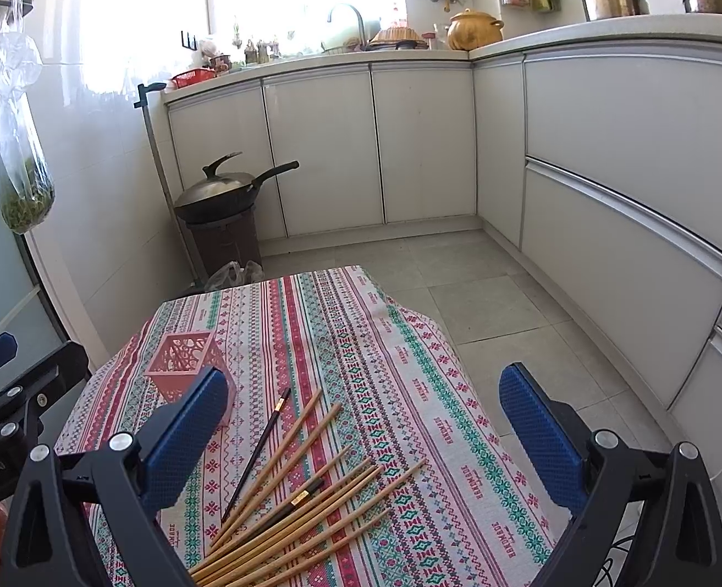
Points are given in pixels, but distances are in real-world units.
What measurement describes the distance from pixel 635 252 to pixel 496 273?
2.006 feet

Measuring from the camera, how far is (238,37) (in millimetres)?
1357

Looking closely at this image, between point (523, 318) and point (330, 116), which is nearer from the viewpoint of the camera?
point (523, 318)

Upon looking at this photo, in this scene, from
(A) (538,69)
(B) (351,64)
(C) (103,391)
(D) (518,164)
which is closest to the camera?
(C) (103,391)

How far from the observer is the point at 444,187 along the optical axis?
1318 mm

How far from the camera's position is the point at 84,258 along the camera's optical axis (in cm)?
62.9

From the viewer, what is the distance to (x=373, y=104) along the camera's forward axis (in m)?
1.12

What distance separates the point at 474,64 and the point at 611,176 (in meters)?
0.80

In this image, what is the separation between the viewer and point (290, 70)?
1.02m

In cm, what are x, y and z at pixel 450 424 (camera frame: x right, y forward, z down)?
(9.9, 34.9, 14.6)

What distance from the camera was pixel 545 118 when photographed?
72.4 centimetres

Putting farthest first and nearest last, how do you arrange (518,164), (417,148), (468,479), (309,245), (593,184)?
(309,245) > (417,148) > (518,164) > (593,184) > (468,479)

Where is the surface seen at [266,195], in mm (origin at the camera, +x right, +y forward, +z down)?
(-374, 1270, -387)

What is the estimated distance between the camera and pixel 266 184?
124.4 cm

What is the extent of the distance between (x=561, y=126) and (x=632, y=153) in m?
0.26

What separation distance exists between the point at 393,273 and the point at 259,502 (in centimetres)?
99.2

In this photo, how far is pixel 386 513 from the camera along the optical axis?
27.1 cm

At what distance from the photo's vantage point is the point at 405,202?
134.3 cm

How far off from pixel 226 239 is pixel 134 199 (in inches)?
13.73

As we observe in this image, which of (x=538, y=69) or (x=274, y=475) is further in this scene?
(x=538, y=69)

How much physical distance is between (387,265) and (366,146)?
1.524ft

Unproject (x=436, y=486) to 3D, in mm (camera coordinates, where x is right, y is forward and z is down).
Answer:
(74, 290, 191)

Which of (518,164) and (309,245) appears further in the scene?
(309,245)
